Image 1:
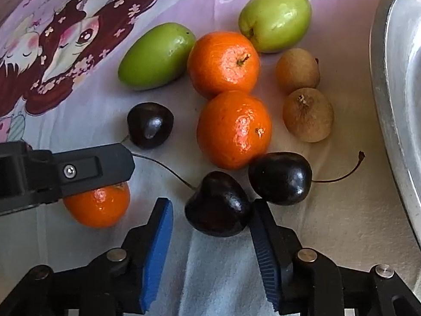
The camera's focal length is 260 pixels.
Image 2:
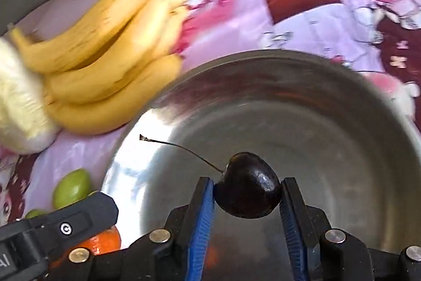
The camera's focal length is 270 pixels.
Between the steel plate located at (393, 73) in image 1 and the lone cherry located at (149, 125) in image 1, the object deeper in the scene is the lone cherry.
